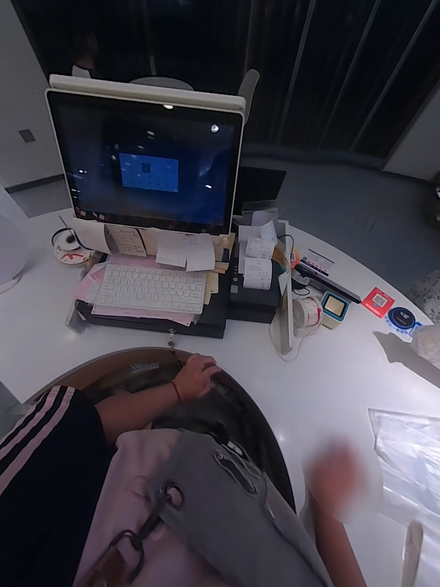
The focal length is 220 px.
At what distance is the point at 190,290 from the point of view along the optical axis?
61.2 cm

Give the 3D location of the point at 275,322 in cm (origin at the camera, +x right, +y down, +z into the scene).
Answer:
(18.7, 9.8, 73.5)

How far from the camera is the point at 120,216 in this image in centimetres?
53.0

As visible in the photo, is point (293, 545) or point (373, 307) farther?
point (373, 307)

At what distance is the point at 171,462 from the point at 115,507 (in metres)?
0.070

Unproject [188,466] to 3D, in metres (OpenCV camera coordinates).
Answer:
(-0.035, 0.193, 0.244)

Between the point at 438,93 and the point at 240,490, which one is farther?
the point at 438,93

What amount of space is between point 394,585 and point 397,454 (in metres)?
0.223

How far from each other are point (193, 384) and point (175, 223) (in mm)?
389

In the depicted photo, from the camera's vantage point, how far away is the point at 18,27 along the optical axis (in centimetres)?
162.2

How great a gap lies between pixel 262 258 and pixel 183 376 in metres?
0.393

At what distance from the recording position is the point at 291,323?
64.9 cm

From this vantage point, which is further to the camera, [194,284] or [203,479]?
[194,284]

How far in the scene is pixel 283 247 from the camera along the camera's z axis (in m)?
0.770

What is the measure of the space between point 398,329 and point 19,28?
307.7 cm

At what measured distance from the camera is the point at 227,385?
1.178 metres

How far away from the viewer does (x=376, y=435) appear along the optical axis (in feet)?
1.830

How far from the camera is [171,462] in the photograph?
24.0 centimetres

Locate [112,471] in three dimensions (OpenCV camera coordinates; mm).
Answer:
(-98, 162, 200)

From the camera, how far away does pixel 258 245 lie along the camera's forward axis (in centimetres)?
65.1

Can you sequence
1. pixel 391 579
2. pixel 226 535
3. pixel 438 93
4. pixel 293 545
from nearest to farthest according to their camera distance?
pixel 226 535, pixel 293 545, pixel 391 579, pixel 438 93

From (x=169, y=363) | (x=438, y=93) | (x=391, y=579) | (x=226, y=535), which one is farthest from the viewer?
(x=438, y=93)

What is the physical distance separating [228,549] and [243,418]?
1.035 metres
